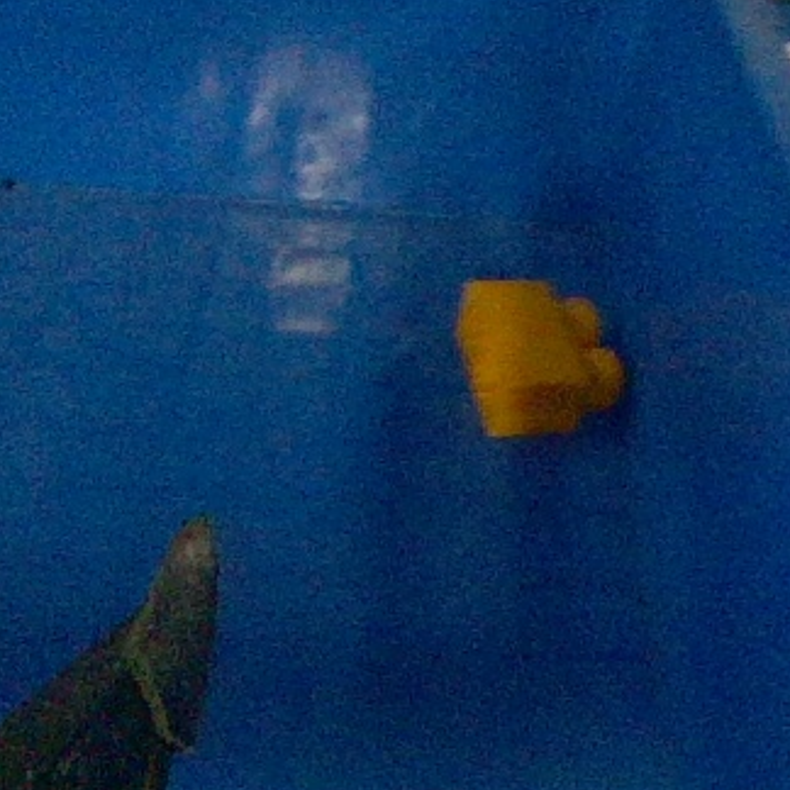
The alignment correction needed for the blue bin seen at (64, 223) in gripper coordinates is 22.1 centimetres to the left and 9.1 centimetres down.
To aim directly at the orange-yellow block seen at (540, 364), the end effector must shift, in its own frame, down.
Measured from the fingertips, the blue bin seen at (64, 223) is 44.4 centimetres away.
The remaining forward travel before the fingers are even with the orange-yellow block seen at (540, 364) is 27.7 centimetres.
